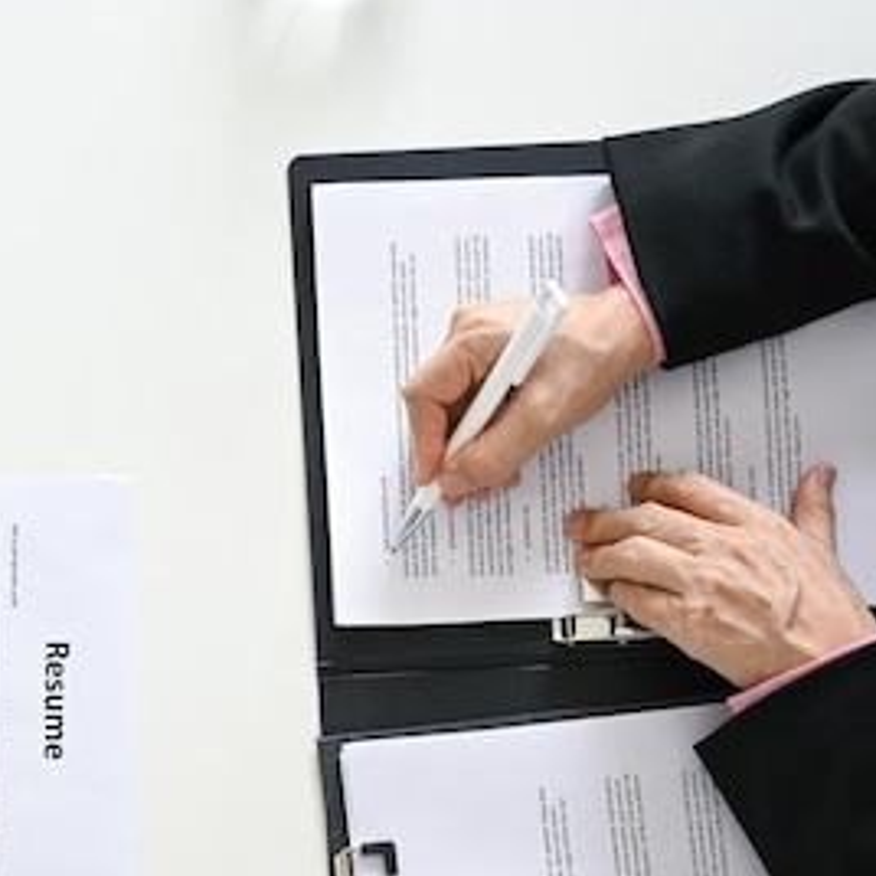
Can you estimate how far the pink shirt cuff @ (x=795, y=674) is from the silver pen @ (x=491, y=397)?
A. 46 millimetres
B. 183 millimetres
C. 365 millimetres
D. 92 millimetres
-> B. 183 millimetres
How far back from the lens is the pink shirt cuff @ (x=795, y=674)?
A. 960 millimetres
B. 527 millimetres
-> A. 960 millimetres
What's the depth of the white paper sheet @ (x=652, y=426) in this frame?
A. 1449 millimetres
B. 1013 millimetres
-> B. 1013 millimetres
